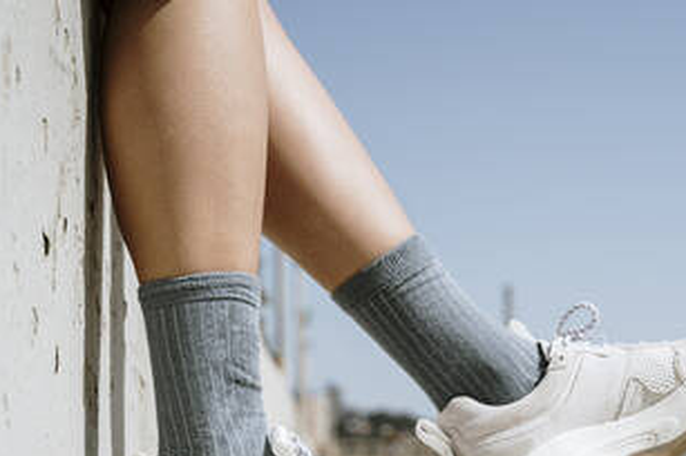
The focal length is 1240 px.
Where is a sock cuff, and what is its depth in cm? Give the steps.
Pixel: (202, 289)
Edge pixels: (139, 291), (260, 287)
Apparent span = √((260 - 139)² + (291 - 287)²) = 121 px
True span ≈ 8.3 cm
Depth = focal length × true span / apparent span = 1240 × 8.3 / 121 = 85.1 cm
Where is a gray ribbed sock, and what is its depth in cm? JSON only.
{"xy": [211, 381], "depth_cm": 86.7}
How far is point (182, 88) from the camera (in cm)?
83.8
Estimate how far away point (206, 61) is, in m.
0.844
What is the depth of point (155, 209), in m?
0.847
